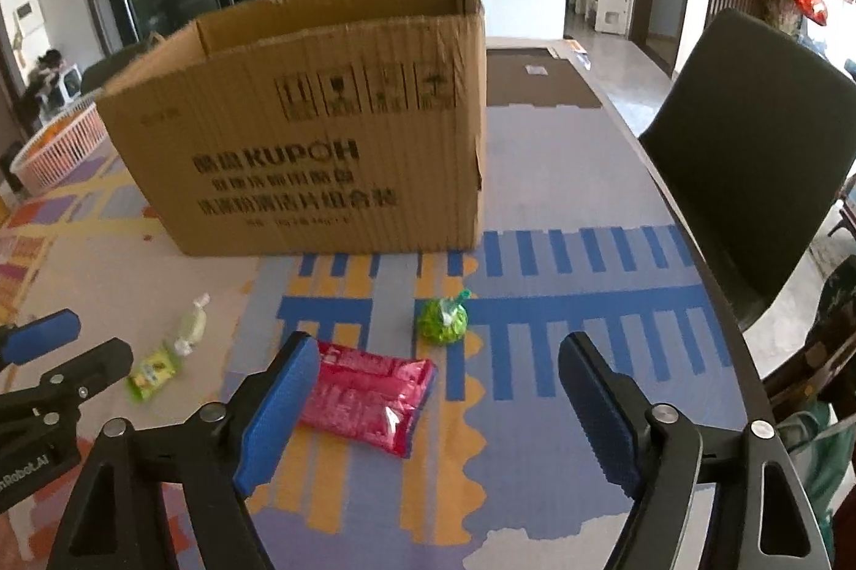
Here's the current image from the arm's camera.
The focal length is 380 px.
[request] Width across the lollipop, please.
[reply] Approximately 2.8 cm.
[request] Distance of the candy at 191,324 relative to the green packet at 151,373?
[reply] Approximately 4.7 cm.
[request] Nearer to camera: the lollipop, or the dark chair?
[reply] The lollipop.
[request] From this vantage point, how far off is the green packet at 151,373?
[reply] Approximately 17.0 cm.
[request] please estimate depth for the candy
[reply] Approximately 20.8 cm.
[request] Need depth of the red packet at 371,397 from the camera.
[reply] Approximately 16.4 cm.
